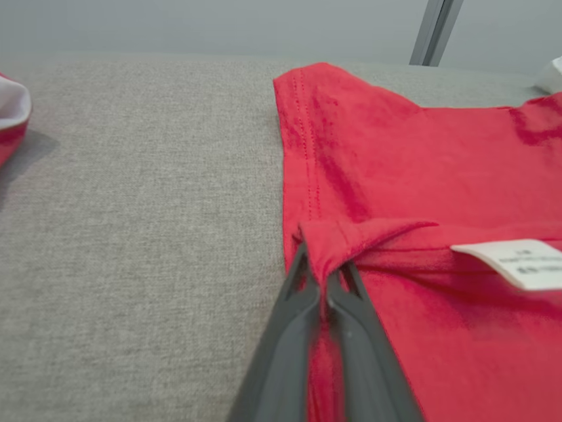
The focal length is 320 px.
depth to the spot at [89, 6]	19.8 in
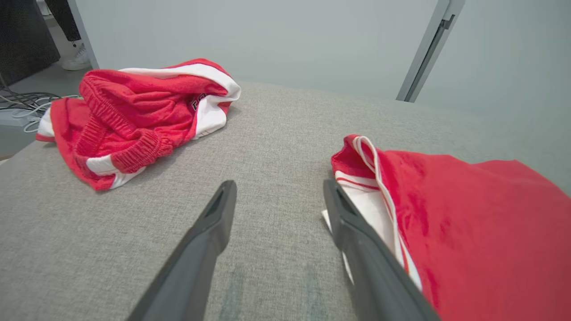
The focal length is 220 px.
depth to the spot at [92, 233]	6.1 in
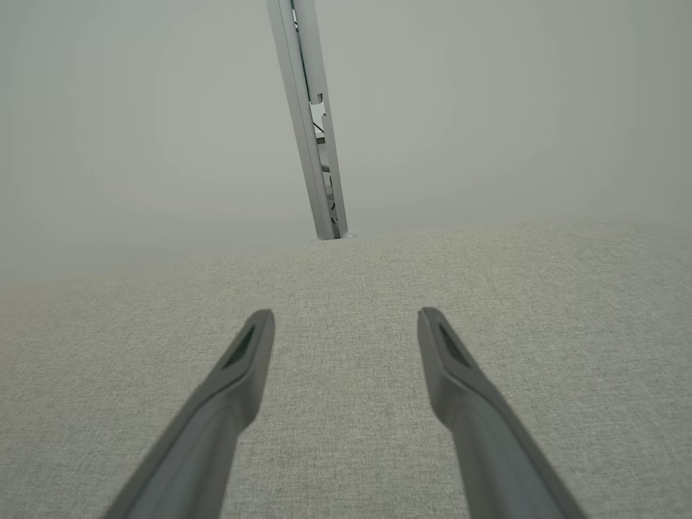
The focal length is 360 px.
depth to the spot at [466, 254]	14.5 in
